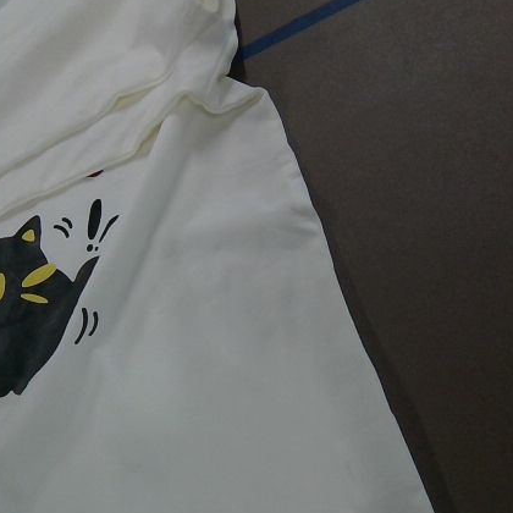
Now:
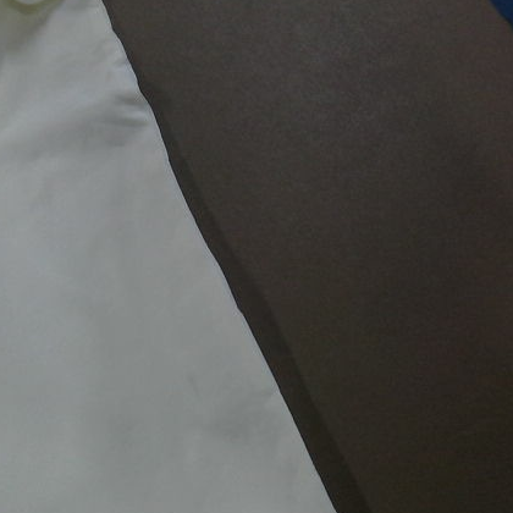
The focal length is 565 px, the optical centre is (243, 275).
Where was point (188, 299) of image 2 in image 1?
[347, 396]
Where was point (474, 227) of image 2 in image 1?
out of view
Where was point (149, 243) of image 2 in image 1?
[314, 341]
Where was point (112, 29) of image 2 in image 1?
[287, 142]
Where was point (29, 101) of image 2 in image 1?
[213, 199]
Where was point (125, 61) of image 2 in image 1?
[298, 174]
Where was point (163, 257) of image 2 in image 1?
[325, 355]
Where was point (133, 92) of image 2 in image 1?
[306, 204]
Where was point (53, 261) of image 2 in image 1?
[229, 344]
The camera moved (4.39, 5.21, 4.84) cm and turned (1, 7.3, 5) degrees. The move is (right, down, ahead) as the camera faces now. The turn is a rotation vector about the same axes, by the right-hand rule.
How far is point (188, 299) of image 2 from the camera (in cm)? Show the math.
Match in image 1: (347, 396)
Lens distortion: small
Corrected for the turn = (347, 396) rotated by (-1, -7.3, -5) degrees = (285, 398)
Disparity in y = 398 - 299 = 99 px
Pixels from centre = 398 - 275 = 123 px
Depth = (focal length * move down - pixels from centre * move ahead) / disparity = (565 * 5.21 - 123 * 4.84) / 99 = (2943.65 - 595.32) / 99 = 2348.33 / 99 = 23.7 cm
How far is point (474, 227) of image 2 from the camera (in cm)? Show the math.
Match in image 1: out of view, so can't triangulate
Estimated depth: about 21.5 cm
